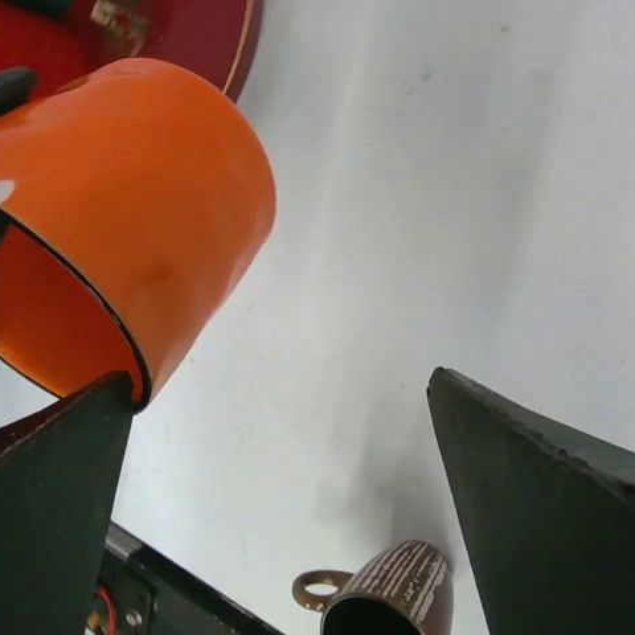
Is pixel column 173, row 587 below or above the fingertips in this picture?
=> below
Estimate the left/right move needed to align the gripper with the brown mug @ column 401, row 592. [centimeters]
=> right: 6 cm
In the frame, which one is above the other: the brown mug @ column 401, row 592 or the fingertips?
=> the fingertips
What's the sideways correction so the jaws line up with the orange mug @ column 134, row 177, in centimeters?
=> left: 4 cm
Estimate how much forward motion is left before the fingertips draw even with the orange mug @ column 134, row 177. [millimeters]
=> about 26 mm
